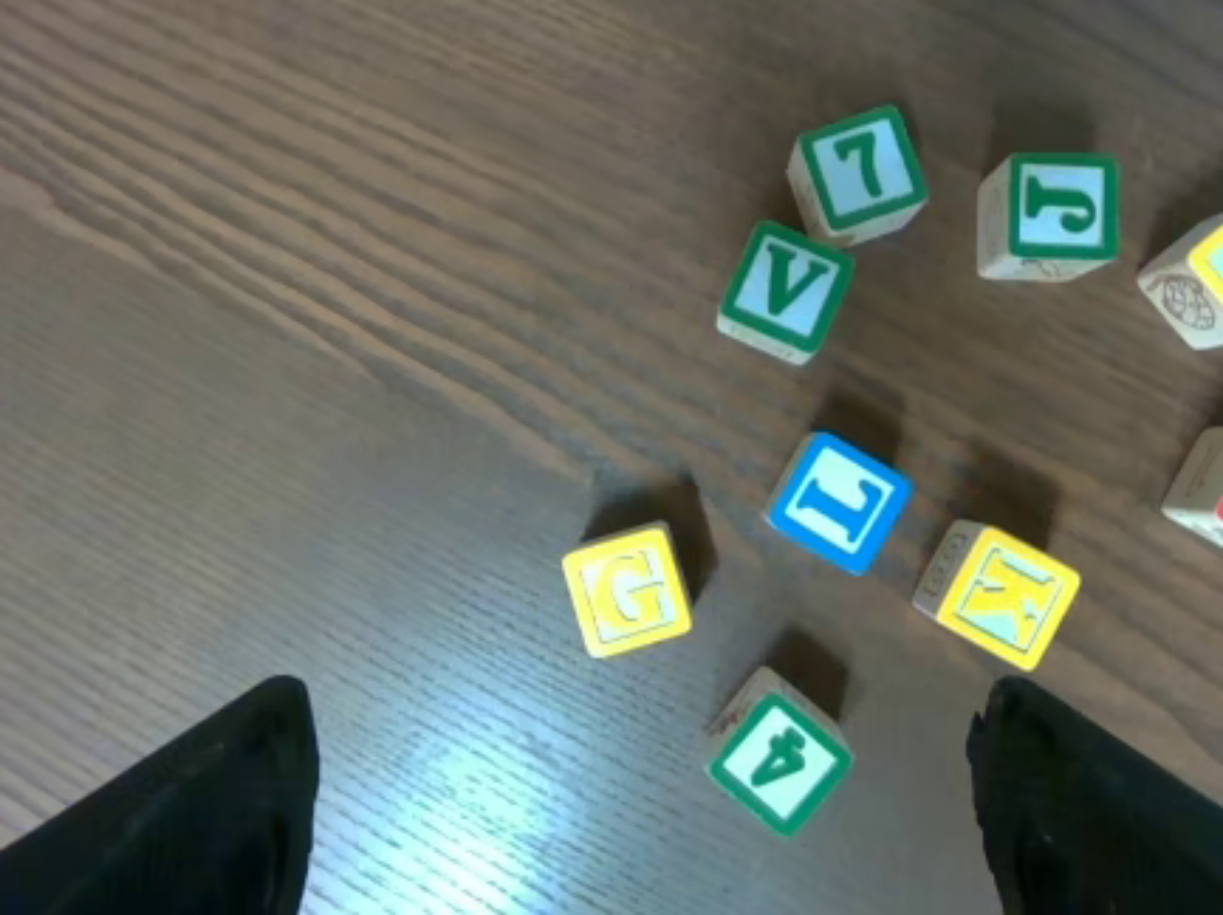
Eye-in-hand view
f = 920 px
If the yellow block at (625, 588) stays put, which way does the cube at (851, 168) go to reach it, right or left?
Left.
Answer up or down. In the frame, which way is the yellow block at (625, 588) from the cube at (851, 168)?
Down.
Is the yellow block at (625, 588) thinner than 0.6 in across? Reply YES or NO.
NO.
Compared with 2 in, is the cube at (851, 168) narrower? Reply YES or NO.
YES.
